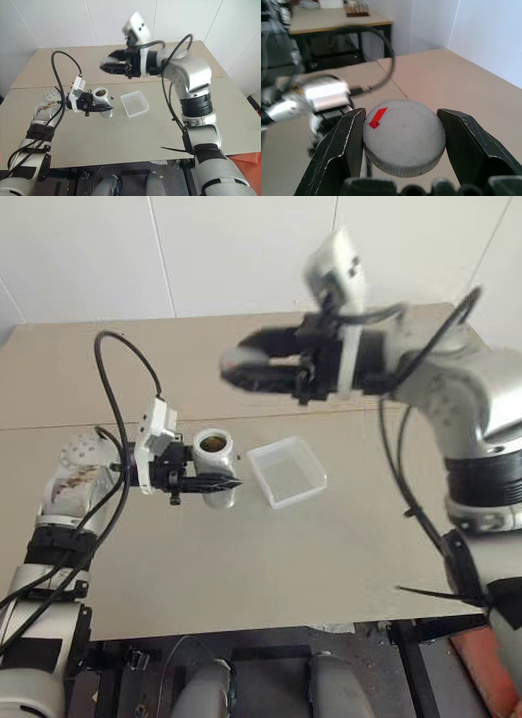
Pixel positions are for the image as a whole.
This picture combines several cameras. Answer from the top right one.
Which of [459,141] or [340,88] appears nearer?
[459,141]

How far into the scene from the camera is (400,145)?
8.0 centimetres

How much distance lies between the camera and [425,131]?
8.6 centimetres

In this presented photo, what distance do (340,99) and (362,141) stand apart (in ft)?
0.421

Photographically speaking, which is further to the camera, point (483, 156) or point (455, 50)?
point (455, 50)

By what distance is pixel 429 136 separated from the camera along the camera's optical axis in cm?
8.4

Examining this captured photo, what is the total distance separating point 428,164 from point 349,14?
5.056 ft

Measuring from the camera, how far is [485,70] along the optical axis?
68.2 cm

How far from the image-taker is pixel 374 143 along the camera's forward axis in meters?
0.081

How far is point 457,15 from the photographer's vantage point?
2.655 feet

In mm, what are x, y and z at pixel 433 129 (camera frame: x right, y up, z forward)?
(24, -17, 87)

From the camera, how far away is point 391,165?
0.074m

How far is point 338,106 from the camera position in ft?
0.696

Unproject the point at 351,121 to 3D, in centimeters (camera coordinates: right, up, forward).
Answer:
(-1.8, -1.1, 7.6)

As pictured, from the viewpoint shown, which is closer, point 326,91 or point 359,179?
point 359,179

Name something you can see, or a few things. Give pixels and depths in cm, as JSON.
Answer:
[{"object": "round grey lid", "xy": [404, 137], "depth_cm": 8.3}]

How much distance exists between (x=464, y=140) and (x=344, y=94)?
16.0cm
